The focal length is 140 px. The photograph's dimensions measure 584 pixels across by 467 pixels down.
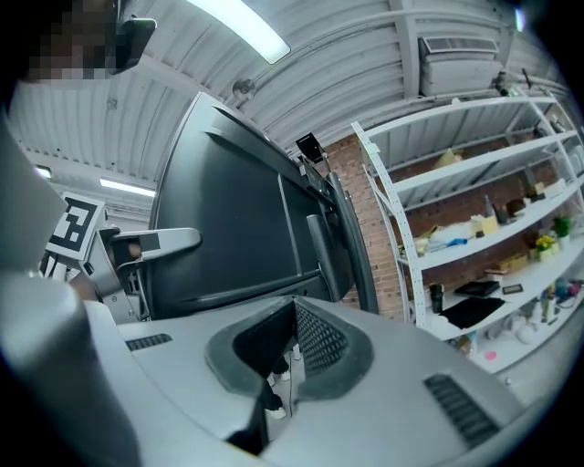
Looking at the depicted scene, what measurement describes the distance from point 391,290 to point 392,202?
0.94m

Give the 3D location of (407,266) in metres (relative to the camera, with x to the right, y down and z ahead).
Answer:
(1.037, 0.321, 1.008)

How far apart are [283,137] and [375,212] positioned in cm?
164.3

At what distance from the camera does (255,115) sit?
1.38 metres

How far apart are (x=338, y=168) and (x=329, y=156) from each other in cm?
23.2

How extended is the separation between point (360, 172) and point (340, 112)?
3.194 ft

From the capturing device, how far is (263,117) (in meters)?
1.43

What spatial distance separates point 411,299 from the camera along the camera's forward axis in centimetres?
92.7

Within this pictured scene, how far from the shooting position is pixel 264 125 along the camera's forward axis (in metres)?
1.55

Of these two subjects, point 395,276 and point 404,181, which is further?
point 395,276

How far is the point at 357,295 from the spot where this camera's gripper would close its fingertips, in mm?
1446

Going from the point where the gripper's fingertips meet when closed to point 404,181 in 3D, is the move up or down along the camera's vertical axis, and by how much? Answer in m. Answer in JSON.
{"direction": "up", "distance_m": 0.318}

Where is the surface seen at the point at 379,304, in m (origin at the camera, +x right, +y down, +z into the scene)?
(0.844, 0.712, 1.118)

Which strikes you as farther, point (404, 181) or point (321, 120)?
point (321, 120)

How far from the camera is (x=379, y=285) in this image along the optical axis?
45.25 inches

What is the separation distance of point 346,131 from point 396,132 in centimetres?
93.5

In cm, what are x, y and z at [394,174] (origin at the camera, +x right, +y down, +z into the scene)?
(103.3, -57.4, 114.6)

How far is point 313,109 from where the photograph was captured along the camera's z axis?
4.626ft

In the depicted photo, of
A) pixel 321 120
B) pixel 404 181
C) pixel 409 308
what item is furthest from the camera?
pixel 321 120

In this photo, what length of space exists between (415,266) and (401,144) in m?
0.94

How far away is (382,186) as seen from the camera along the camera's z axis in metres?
1.22

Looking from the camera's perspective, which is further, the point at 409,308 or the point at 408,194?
the point at 409,308

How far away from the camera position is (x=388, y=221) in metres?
1.11

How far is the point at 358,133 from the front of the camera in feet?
2.50

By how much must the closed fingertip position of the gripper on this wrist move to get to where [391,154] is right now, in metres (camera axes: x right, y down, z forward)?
(0.862, -0.714, 0.833)

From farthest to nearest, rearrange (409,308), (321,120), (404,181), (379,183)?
1. (321,120)
2. (379,183)
3. (409,308)
4. (404,181)
